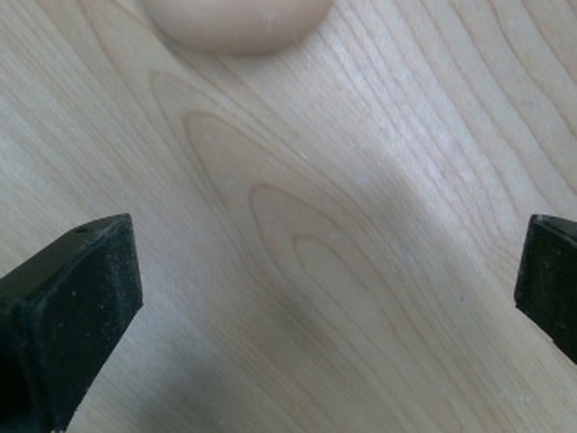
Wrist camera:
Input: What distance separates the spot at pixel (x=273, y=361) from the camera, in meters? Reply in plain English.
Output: The spot at pixel (x=273, y=361) sits 0.138 m from the camera.
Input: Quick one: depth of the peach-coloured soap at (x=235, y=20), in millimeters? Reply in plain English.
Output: In this image, the depth of the peach-coloured soap at (x=235, y=20) is roughly 113 mm.
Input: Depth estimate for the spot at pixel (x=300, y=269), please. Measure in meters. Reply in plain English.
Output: The spot at pixel (x=300, y=269) sits 0.130 m from the camera.
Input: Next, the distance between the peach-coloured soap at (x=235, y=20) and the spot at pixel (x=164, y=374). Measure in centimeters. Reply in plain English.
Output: Measured in 3D, the distance from the peach-coloured soap at (x=235, y=20) to the spot at pixel (x=164, y=374) is 11.7 cm.
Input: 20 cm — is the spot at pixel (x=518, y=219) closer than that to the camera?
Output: Yes
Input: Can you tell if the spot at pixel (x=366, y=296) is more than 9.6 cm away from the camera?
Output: Yes
